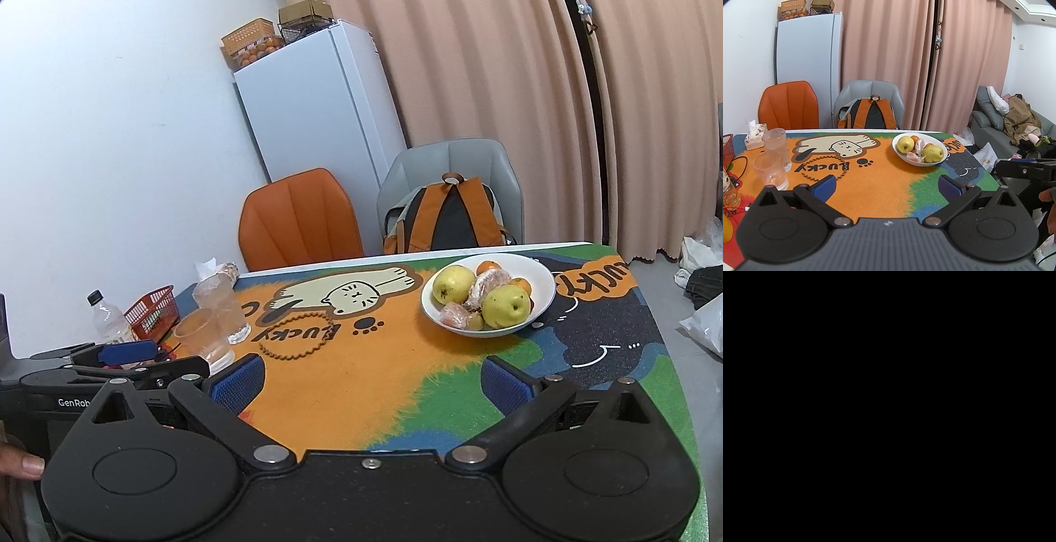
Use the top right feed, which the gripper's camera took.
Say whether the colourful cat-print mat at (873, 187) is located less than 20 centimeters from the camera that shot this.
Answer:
no
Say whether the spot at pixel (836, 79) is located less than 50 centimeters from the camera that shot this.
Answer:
no
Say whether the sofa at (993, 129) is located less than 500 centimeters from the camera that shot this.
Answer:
yes
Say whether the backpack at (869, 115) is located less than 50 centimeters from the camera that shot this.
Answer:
no
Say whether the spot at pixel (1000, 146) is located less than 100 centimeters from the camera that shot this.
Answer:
no
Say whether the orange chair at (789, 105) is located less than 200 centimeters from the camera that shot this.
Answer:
yes
